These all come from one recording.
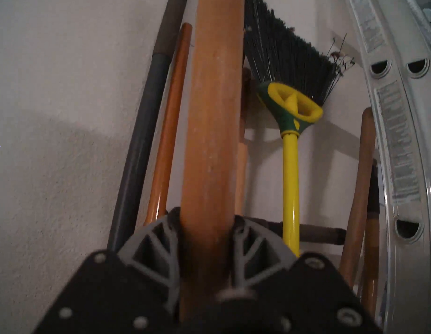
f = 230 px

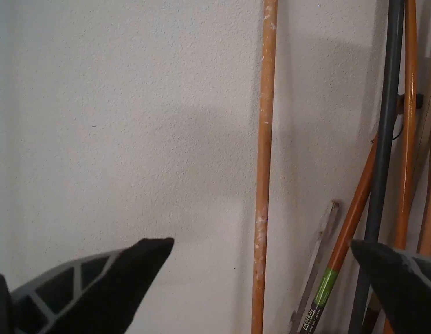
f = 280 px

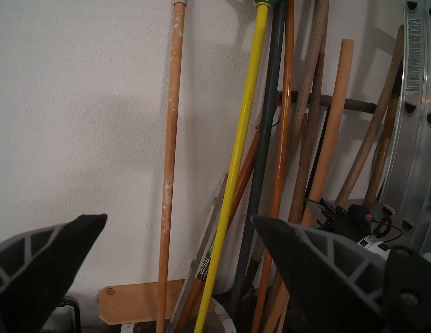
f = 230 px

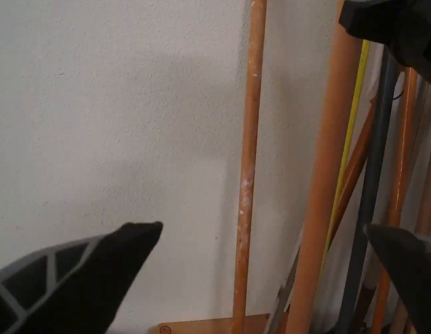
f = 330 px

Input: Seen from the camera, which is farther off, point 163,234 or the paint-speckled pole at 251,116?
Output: point 163,234
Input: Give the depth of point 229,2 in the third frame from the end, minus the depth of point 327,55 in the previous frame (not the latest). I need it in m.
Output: -0.215
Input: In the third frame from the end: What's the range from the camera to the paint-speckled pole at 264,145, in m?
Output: 0.496
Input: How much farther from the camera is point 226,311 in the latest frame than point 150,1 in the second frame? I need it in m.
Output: 0.344
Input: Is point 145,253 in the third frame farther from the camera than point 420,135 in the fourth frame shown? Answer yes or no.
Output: Yes.
